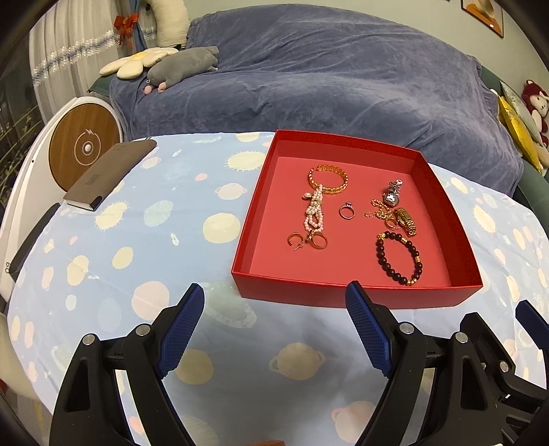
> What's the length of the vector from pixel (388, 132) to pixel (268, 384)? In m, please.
They're about 0.83 m apart.
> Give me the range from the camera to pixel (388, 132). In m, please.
Its depth is about 0.66 m.
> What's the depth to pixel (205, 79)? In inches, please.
I'd estimate 31 in.
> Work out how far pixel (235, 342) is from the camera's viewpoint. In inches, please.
It's roughly 6 in from the lens.
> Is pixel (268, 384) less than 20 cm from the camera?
yes
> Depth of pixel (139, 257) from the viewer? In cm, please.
Looks like 21 cm.
